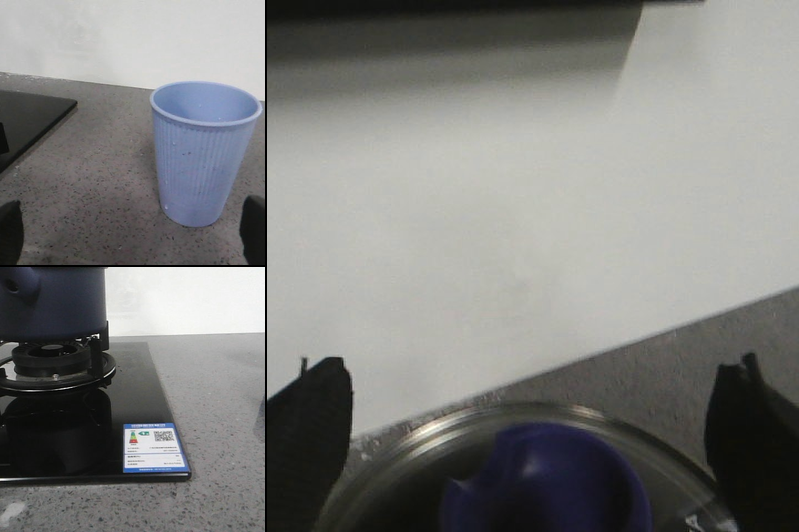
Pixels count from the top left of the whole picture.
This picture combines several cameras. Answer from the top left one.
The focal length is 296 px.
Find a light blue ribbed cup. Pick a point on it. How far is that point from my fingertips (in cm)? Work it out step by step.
Where the fingertips would meet: at (136, 219), depth ≈ 11.7 cm
Light blue ribbed cup: at (205, 152), depth ≈ 19.9 cm
Ahead = object depth − fingertip depth = 19.9 − 11.7 = 8.2 cm
Right of the fingertips ≈ 4.7 cm
Down from the fingertips ≈ -2.3 cm
Total distance = √(ahead² + right² + down²) = √(8.2² + 4.7² + (-2.3)²) = 9.7 cm
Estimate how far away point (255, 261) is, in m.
0.107
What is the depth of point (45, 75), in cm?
58.6
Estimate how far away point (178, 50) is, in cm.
48.8
